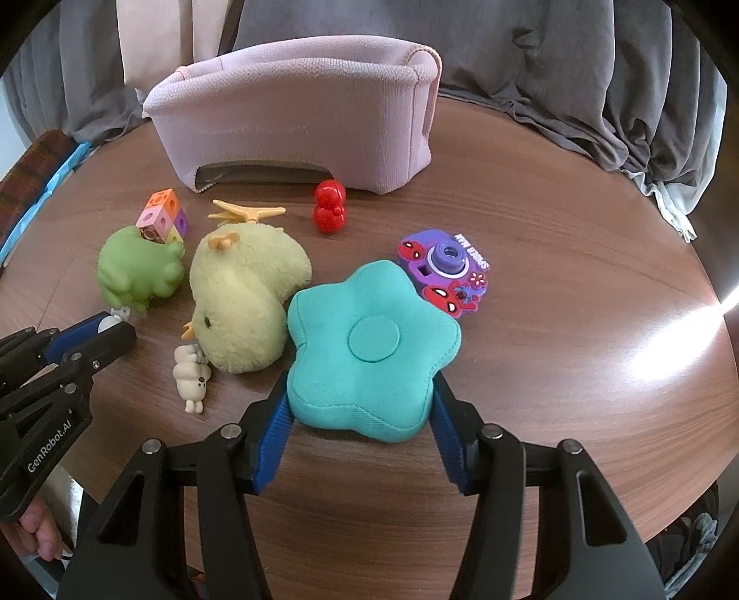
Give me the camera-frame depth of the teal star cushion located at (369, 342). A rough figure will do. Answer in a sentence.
The camera is separated from the teal star cushion located at (369, 342) by 11 centimetres.
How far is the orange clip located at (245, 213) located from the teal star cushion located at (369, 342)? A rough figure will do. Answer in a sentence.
Measured point to point, the orange clip located at (245, 213) and the teal star cushion located at (369, 342) are 10 centimetres apart.
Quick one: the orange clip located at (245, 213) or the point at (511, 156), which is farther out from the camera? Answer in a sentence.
Comparing the orange clip located at (245, 213) and the point at (511, 156), the more distant object is the point at (511, 156).
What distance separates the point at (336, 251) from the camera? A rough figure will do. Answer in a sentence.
The range from the camera to the point at (336, 251) is 18 centimetres.
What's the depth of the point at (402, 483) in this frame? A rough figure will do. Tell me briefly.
The depth of the point at (402, 483) is 11 centimetres.
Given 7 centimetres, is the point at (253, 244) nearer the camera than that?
No
